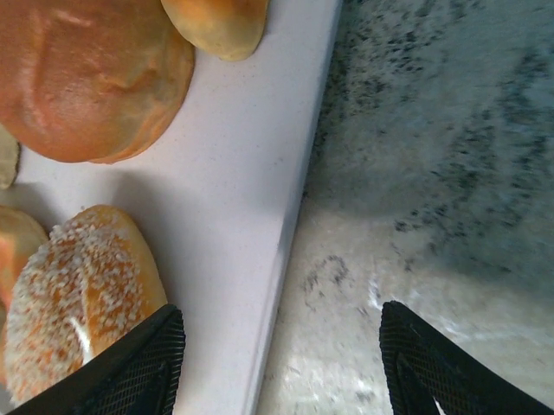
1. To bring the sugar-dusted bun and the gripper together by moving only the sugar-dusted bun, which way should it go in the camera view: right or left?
right
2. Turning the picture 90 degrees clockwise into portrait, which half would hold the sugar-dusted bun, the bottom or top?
top
